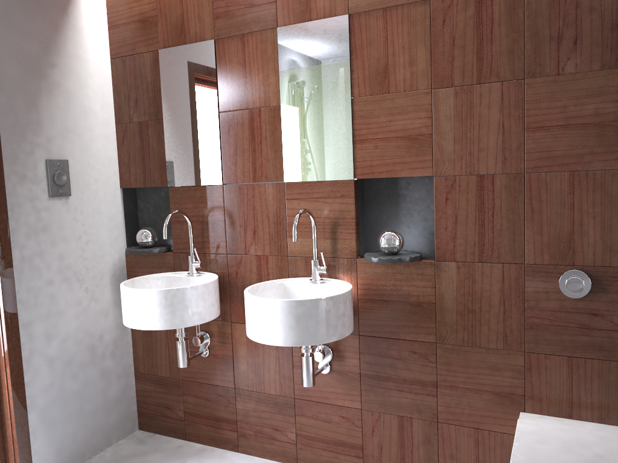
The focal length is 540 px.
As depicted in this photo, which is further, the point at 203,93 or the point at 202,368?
the point at 202,368

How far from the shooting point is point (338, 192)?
2.16 metres

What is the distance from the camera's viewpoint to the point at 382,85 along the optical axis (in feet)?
6.69

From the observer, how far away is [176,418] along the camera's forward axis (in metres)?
2.69

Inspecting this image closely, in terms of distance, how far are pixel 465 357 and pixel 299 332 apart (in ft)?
2.13

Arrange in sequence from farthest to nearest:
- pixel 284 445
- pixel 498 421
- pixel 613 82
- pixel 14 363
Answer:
pixel 284 445 → pixel 14 363 → pixel 498 421 → pixel 613 82

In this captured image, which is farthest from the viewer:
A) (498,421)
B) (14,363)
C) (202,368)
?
(202,368)

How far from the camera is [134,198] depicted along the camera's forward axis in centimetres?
278

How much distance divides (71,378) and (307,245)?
1.25 meters

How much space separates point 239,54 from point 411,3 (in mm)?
756

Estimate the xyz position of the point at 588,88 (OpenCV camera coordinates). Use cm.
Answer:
(90, -46, 173)

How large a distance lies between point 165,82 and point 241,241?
0.83 metres

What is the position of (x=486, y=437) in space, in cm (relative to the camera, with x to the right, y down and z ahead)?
(66, 77, 201)

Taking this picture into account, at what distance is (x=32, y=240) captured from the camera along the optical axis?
226 cm

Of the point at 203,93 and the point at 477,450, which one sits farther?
the point at 203,93

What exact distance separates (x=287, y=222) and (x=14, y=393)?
4.33 feet

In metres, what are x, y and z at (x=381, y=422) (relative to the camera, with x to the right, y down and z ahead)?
(0.30, 0.78, 2.19)

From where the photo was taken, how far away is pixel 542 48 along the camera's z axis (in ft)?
5.83

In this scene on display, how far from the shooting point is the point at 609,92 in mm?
1706

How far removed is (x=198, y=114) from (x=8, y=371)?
4.38 feet

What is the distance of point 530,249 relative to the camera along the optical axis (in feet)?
6.11

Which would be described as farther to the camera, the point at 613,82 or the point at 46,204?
the point at 46,204

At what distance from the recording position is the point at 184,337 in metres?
2.40
